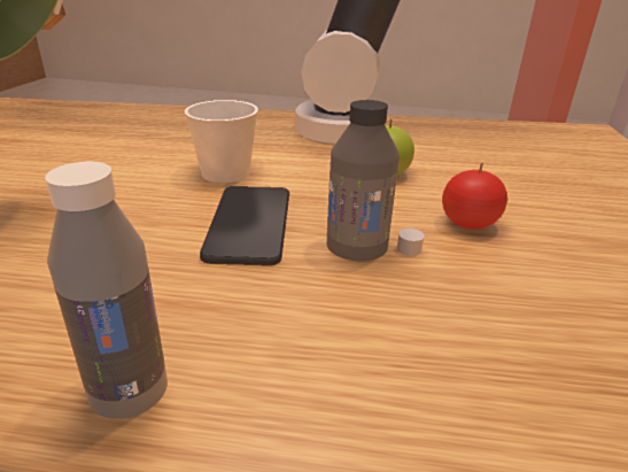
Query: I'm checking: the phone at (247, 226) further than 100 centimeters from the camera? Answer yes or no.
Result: no
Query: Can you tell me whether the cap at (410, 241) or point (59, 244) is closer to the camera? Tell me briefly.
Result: Point (59, 244) is closer to the camera.
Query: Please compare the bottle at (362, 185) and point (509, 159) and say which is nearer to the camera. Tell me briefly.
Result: That's the bottle at (362, 185).
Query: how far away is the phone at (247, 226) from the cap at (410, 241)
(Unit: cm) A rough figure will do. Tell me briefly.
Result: 15 centimeters
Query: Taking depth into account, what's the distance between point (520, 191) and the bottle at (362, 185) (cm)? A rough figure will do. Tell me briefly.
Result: Just about 26 centimeters.
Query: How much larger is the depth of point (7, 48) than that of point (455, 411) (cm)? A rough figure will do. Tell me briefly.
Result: Roughly 15 centimeters farther from the camera.
